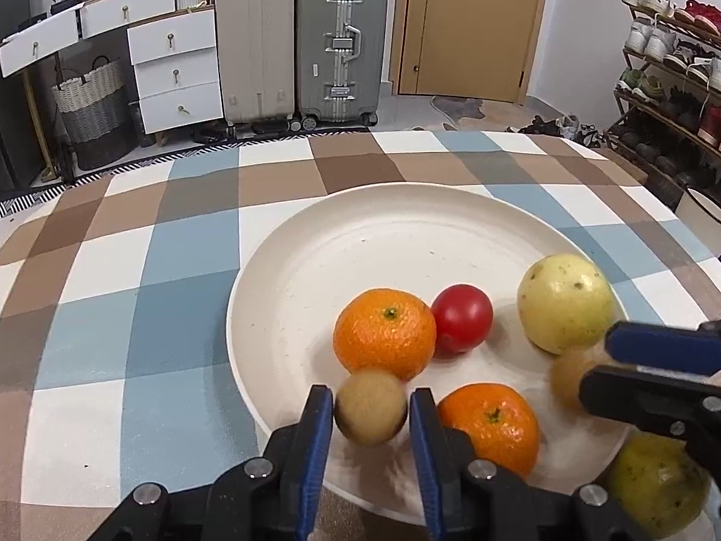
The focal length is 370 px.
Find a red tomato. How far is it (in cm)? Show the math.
Position in the image: (462, 317)
Endpoints: (460, 284), (465, 352)
Size in the image = sqrt((465 - 460)**2 + (352 - 284)**2) = 68 px
Real size ~ 3.1 cm
Distance from the camera = focal length * real size / size in the image = 370 * 3.1 / 68 = 16.9 cm
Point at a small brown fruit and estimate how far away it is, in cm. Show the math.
Position in the image: (371, 415)
Endpoints: (369, 446), (372, 369)
Size in the image = sqrt((372 - 369)**2 + (446 - 369)**2) = 77 px
Real size ~ 2.5 cm
Distance from the camera = focal length * real size / size in the image = 370 * 2.5 / 77 = 12.0 cm
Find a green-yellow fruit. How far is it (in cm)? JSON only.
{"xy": [656, 482], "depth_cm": 9.0}
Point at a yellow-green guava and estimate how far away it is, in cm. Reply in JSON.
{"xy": [563, 302], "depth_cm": 14.3}
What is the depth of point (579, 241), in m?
0.252
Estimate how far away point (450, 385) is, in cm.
16.0
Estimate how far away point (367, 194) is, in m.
0.222
